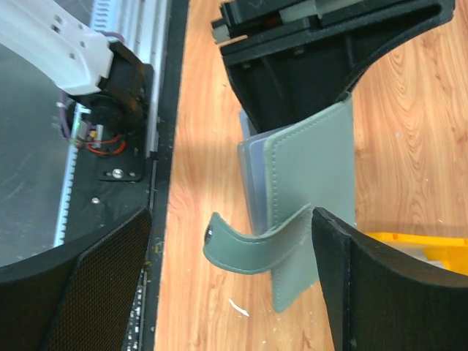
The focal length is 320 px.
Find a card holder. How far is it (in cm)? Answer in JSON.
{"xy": [297, 160], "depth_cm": 14.1}
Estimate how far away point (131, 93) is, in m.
0.386
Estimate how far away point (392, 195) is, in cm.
47.8
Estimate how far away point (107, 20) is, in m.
0.547
